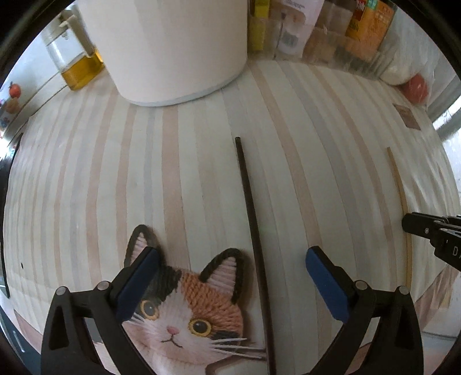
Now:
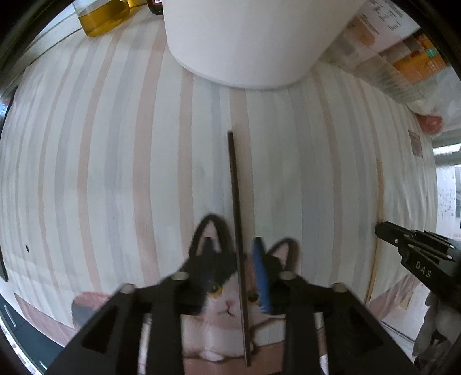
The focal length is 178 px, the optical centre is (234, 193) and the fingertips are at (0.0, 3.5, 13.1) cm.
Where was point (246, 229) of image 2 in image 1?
[179, 240]
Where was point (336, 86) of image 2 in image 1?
[285, 78]
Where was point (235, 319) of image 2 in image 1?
[184, 352]
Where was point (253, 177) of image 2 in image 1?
[181, 183]
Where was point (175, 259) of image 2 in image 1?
[114, 268]
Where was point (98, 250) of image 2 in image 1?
[63, 260]
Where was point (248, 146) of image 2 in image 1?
[177, 153]
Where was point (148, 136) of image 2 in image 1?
[100, 160]
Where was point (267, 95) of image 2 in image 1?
[198, 104]
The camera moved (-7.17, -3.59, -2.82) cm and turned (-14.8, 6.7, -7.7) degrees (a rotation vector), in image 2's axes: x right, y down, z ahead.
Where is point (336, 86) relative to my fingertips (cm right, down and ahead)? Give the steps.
In image 1: (285, 78)
Lens distortion: too large to triangulate
Estimated depth ≈ 17.4 cm
Right of the camera ≈ 13.5 cm
Down from the camera ≈ -14.2 cm
Offset = (right, down, depth) - fingertips = (13.5, -14.2, 17.4) - (0.0, 3.5, 13.1) = (13.5, -17.7, 4.3) cm
Is that point where the fingertips would close? no
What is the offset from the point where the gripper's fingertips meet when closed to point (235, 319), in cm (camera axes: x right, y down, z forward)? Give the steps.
In image 1: (184, 352)
Lens distortion: too large to triangulate
Estimated depth ≈ 14.9 cm
Right of the camera ≈ 0.1 cm
Down from the camera ≈ 12.9 cm
Offset = (right, down, depth) - fingertips = (0.1, 12.9, 14.9) - (0.0, 3.5, 13.1) = (0.1, 9.4, 1.8) cm
Is that point where the fingertips would close? no
